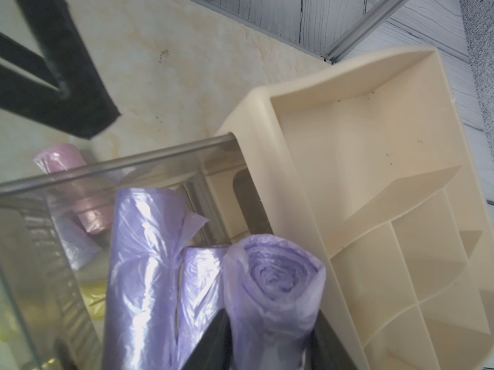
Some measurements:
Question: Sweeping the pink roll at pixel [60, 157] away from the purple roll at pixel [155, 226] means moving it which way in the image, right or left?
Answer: left

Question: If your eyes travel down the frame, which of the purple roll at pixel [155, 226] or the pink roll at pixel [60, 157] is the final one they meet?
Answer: the purple roll

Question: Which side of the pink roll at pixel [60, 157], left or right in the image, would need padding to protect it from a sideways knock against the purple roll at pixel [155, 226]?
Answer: right

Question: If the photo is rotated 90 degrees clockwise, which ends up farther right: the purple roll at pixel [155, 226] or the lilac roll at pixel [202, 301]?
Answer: the purple roll

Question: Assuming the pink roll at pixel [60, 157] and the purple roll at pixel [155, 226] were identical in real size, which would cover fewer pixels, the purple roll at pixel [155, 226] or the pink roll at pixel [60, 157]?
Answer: the pink roll

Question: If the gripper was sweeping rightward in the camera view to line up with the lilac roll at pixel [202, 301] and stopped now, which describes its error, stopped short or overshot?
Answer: overshot

